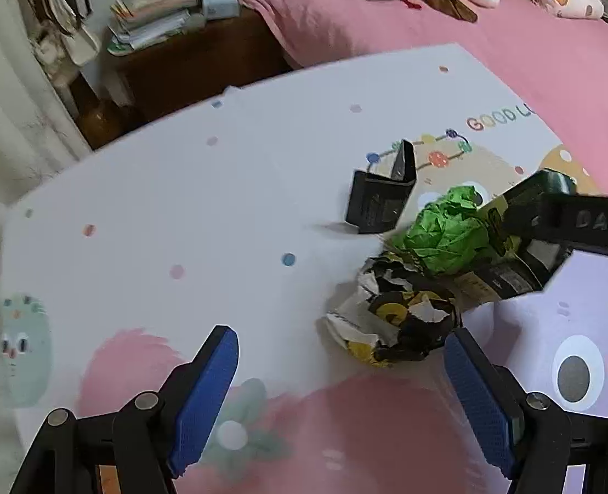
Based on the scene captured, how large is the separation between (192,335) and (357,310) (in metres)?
0.121

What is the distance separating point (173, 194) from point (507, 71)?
742 mm

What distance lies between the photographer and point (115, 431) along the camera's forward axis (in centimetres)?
7.0

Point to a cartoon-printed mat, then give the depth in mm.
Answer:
[194, 202], 285 mm

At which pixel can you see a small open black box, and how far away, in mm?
(380, 196), 224 mm

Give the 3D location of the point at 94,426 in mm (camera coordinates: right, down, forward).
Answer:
(-63, 52, 75)

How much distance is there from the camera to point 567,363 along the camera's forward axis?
0.199 m

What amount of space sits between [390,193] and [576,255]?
0.654 ft

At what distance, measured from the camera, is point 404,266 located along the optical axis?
0.694 ft

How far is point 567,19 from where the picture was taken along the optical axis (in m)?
0.876

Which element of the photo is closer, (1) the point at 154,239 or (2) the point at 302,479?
(2) the point at 302,479

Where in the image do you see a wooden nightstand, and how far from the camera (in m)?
(172, 54), 0.807 m

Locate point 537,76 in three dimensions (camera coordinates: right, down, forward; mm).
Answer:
(552, -417, 597)

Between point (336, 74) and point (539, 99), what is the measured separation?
1.714 ft

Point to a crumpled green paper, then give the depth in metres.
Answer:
(446, 229), 0.214 metres

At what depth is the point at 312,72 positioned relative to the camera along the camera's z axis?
361 mm

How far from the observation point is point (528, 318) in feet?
0.722

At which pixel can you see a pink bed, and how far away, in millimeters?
(572,54), 697 millimeters

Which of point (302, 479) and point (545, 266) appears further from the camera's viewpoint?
point (302, 479)

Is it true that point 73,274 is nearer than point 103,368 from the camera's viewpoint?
No

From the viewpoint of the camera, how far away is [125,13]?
2.375ft

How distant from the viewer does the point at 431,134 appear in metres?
0.307
